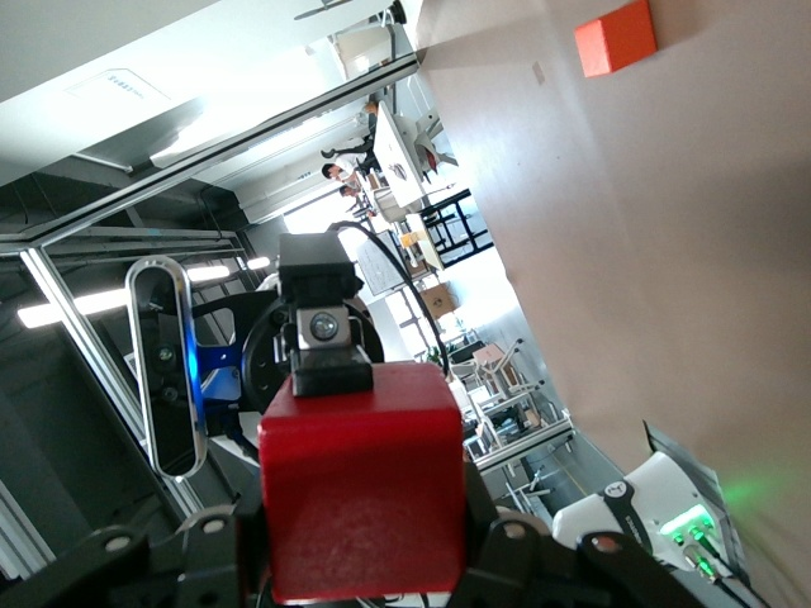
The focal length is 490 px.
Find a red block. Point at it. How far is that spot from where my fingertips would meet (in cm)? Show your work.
Where the fingertips would meet: at (376, 484), depth ≈ 16.4 cm
Red block: at (364, 475), depth ≈ 12.5 cm
Forward = object depth - fingertip depth = 12.5 - 16.4 = -3.9 cm
Right of the fingertips ≈ -0.1 cm
Down from the fingertips ≈ -1.6 cm
Straight-line distance = sqrt(forward^2 + right^2 + down^2) = sqrt((-3.9)^2 + (-0.1)^2 + (-1.6)^2) = 4.2 cm
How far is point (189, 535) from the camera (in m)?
0.11
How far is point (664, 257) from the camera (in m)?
0.60
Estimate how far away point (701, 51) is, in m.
0.41
